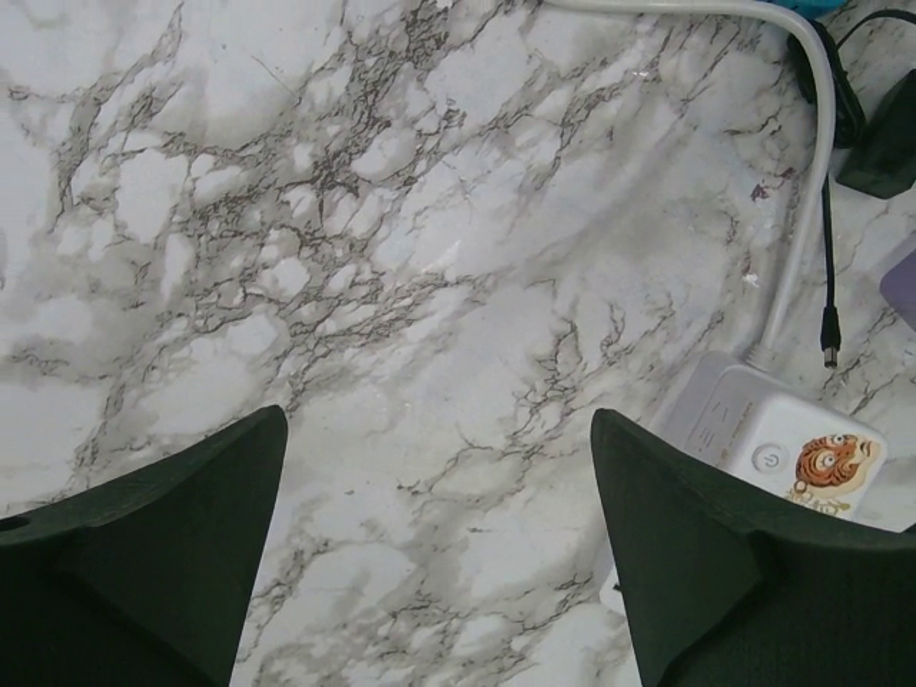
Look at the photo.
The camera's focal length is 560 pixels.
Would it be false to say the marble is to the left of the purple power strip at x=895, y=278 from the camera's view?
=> no
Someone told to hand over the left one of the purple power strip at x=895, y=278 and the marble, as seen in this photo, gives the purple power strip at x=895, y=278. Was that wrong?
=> yes
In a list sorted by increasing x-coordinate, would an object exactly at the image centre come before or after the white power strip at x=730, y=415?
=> before
